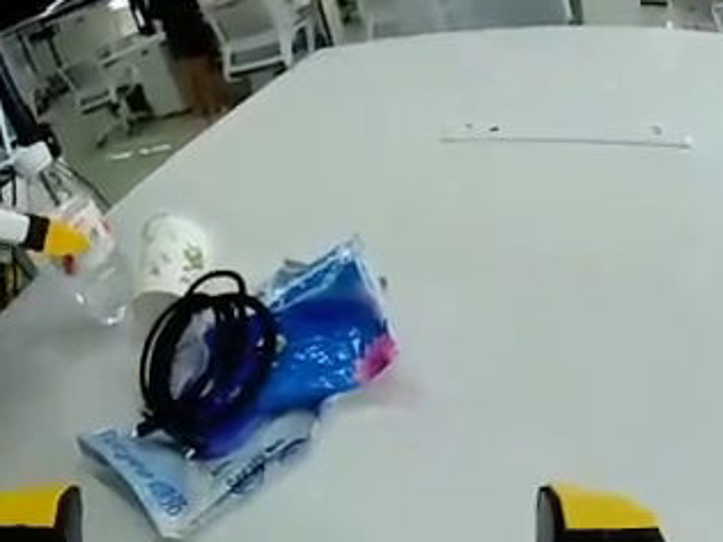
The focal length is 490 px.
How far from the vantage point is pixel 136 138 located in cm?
385.3

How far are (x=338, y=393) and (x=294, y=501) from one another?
0.070 metres

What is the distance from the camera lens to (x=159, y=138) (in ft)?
11.847

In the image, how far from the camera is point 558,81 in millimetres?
634

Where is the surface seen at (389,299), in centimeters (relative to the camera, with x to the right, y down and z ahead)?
(2.0, 2.1, 35.4)

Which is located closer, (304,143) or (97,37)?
(304,143)

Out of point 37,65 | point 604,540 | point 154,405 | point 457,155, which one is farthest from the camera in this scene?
point 37,65

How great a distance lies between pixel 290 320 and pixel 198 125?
12.209 feet

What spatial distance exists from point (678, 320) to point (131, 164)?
3688 mm

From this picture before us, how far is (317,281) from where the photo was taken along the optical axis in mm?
339

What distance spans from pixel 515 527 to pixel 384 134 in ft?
1.625

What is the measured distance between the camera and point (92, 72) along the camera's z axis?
395.9cm

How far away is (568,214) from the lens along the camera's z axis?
0.385 m

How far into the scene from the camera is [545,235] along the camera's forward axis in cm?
37.3

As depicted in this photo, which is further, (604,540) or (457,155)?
(457,155)

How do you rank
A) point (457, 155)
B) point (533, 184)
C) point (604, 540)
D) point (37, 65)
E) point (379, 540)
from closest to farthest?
point (604, 540)
point (379, 540)
point (533, 184)
point (457, 155)
point (37, 65)

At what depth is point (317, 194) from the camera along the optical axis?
51.0cm

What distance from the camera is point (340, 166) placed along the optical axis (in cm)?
55.1

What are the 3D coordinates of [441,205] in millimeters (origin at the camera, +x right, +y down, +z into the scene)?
(74, -59, 437)

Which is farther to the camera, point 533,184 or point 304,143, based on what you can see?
point 304,143

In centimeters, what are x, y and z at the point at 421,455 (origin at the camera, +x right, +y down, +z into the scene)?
(3.4, 9.9, 24.7)

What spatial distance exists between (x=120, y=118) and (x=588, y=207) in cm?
471.3

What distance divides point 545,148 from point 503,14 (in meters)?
0.755
